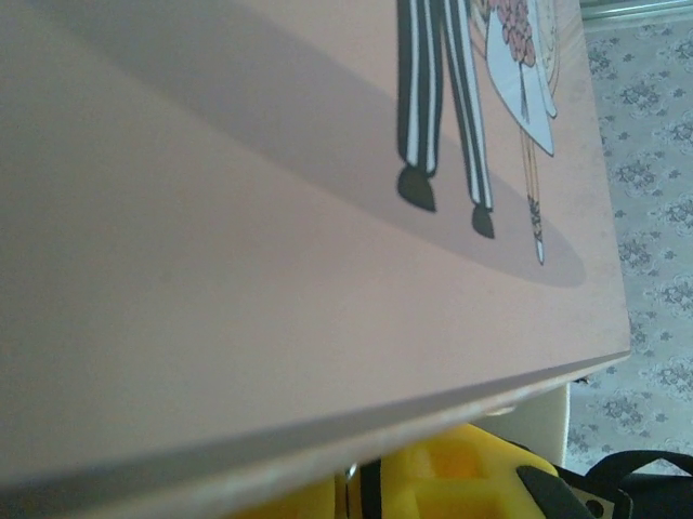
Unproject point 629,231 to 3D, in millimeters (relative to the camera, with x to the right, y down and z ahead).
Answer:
(410, -42, 621)

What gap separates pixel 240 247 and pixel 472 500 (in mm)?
46

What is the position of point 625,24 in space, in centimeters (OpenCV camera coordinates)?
(40.7, -35.2, 62.6)

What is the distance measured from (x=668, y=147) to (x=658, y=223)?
11.0 centimetres

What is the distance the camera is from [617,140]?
0.629m

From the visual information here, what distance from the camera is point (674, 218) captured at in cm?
60.1

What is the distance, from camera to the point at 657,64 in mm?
613

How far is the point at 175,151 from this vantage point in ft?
0.155

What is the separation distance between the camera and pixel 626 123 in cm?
62.6

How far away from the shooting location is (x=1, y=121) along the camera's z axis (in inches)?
1.42

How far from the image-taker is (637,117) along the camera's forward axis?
2.036 feet

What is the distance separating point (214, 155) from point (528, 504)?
0.191ft

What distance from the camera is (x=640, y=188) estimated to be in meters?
0.617

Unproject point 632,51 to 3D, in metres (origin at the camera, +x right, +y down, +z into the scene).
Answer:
(0.418, -0.311, 0.624)

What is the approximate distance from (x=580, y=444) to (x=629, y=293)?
23.9 centimetres

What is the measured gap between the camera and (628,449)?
0.612 m
